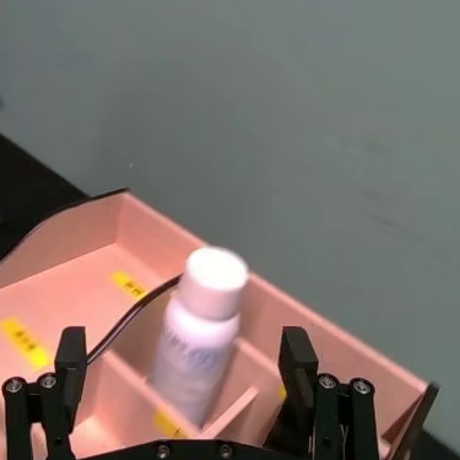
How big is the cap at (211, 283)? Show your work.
Actual span ≈ 4.0 cm
Edge pixels: (202, 317), (222, 249)
Span in pixels = √((222 − 202)² + (317 − 249)²) = 71 px
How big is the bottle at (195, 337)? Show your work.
Actual span ≈ 9.8 cm
Edge pixels: (174, 406), (224, 249)
Span in pixels = √((224 − 174)² + (406 − 249)²) = 165 px
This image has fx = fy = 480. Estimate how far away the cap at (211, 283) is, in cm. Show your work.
Depth = focal length × actual span ÷ span in pixels = 480 × 4.0 ÷ 71 = 27.0 cm
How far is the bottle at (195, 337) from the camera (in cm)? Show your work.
Depth = focal length × actual span ÷ span in pixels = 480 × 9.8 ÷ 165 = 28.5 cm
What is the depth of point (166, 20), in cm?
54.2
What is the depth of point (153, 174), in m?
0.611
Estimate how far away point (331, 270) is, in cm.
47.5
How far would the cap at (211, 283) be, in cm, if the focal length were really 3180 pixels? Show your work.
Depth = focal length × actual span ÷ span in pixels = 3180 × 4.0 ÷ 71 = 179.2 cm
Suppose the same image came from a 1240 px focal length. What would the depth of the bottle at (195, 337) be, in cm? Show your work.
Depth = focal length × actual span ÷ span in pixels = 1240 × 9.8 ÷ 165 = 73.6 cm
